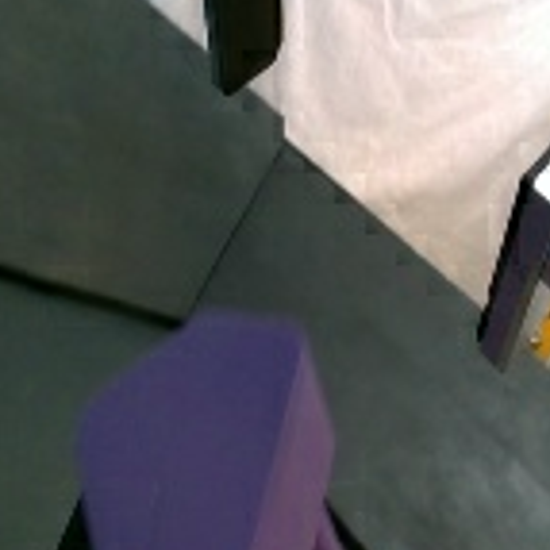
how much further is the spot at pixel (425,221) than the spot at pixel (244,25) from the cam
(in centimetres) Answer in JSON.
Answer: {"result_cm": 48.0}
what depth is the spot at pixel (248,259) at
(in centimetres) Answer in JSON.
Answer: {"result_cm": 55.3}
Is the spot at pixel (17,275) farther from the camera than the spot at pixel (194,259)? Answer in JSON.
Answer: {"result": false}
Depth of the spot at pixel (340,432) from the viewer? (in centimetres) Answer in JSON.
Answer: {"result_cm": 43.7}
